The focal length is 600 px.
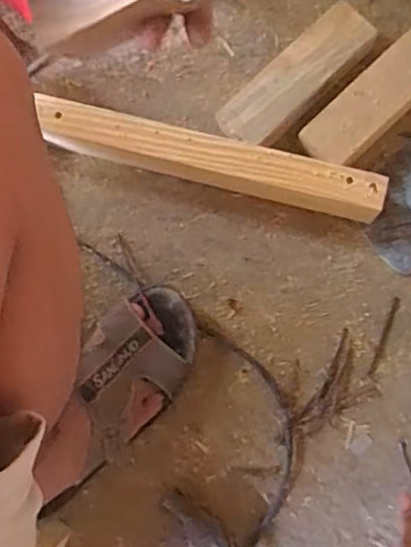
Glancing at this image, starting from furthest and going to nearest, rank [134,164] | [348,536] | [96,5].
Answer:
[134,164], [348,536], [96,5]

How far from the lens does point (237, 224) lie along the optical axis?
2.127ft

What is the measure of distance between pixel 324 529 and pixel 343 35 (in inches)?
20.22

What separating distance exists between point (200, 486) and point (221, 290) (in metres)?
0.20

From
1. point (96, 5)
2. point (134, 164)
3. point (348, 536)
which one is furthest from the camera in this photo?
point (134, 164)

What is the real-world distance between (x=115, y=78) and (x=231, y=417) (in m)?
0.40

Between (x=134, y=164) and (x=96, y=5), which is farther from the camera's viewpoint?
(x=134, y=164)

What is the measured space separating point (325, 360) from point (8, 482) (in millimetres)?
455

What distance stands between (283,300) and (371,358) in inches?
4.32

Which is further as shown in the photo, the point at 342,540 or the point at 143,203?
the point at 143,203

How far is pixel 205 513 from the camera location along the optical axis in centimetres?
61.4

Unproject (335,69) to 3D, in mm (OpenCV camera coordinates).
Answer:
(139, -219, 621)

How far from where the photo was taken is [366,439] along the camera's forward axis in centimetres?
61.0

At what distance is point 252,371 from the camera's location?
0.63m

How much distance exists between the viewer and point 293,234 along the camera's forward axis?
2.096 ft

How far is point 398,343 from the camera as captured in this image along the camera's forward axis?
61.8 centimetres

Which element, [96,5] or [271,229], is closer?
[96,5]

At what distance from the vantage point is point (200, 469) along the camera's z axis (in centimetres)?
62.3

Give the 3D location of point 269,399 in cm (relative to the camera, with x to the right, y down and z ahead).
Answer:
(6.7, 13.1, 62.7)

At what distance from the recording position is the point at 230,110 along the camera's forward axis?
625 mm

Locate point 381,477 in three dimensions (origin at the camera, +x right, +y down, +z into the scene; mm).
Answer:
(177, 204, 602)

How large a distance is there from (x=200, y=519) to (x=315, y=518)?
0.12m

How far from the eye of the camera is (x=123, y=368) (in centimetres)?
58.8
